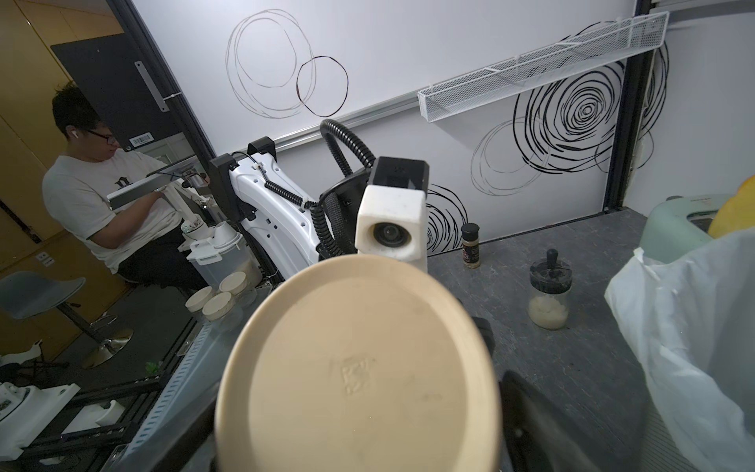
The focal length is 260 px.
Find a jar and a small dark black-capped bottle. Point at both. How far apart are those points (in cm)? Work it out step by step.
Jar: at (549, 271), depth ≈ 45.3 cm
Small dark black-capped bottle: at (470, 230), depth ≈ 62.7 cm
Gap across the image ≈ 9.8 cm
Depth gap = 62.7 − 45.3 = 17.4 cm
Total distance = √(gap across the image² + depth gap²) = √(9.8² + 17.4²) = 20.0 cm
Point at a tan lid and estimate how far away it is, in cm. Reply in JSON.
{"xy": [195, 303], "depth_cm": 75.6}
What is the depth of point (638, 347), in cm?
18.6
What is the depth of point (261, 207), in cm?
37.6
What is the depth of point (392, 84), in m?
0.610
